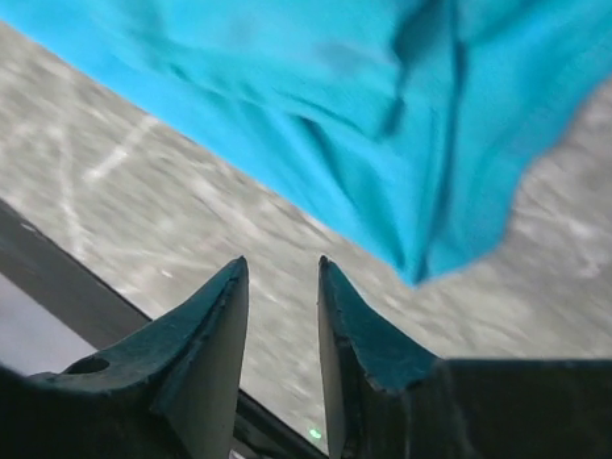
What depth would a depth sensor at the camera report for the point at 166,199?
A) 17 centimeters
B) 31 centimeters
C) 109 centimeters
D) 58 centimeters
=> B) 31 centimeters
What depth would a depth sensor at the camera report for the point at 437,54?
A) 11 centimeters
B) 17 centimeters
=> B) 17 centimeters
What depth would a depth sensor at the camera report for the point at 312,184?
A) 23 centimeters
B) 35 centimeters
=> A) 23 centimeters
